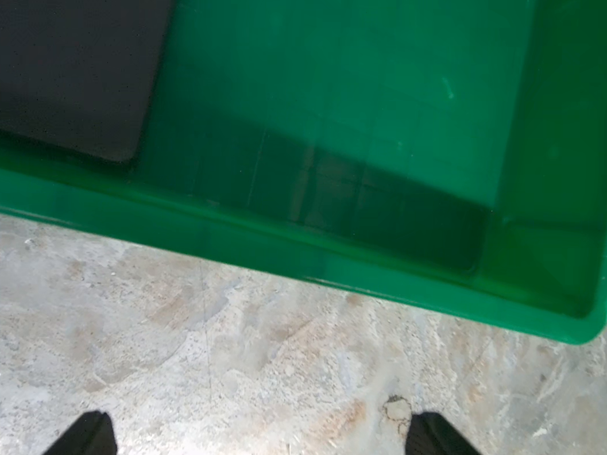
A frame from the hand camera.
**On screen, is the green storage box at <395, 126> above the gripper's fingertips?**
yes

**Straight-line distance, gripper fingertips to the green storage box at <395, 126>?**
15.9 cm

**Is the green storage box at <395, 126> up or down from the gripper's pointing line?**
up

